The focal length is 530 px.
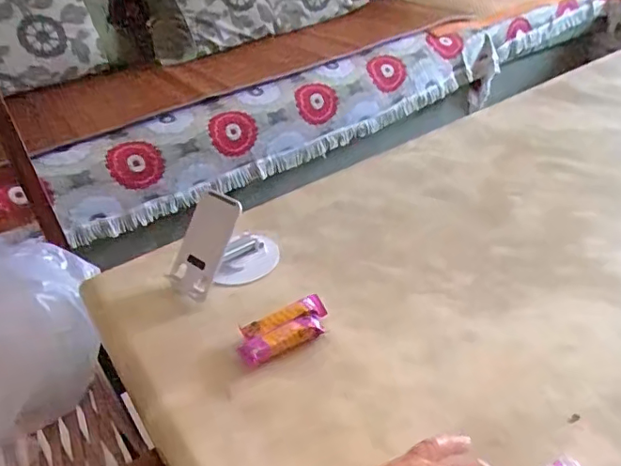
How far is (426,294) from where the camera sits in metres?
0.606

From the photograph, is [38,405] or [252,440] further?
[38,405]

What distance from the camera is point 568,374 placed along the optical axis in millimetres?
480

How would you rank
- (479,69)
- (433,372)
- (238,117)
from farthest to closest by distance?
(479,69) > (238,117) > (433,372)

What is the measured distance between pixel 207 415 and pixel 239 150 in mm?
957

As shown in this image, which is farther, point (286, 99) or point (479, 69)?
point (479, 69)

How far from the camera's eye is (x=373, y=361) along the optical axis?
1.717 ft

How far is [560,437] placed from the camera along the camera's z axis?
42.6 centimetres

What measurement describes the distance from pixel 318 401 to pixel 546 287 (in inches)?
11.23

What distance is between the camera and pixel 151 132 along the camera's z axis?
1264mm

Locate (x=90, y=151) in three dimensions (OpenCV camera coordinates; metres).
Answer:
(-0.479, -0.177, 1.154)

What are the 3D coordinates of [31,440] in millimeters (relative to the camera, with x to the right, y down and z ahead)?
(-328, 243, 622)

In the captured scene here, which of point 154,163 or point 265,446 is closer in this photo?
point 265,446

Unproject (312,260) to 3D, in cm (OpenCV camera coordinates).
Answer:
(0.2, 3.5, 66.4)

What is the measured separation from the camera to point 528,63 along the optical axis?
1811mm

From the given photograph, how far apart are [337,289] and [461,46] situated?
1.161 m

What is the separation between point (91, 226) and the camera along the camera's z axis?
3.873 ft

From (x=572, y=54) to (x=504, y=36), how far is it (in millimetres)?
413

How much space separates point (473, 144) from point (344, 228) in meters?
0.291

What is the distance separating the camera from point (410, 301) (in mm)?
602

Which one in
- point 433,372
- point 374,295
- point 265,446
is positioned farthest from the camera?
point 374,295

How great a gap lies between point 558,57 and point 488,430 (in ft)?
5.907

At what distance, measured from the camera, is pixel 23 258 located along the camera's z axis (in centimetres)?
67.5
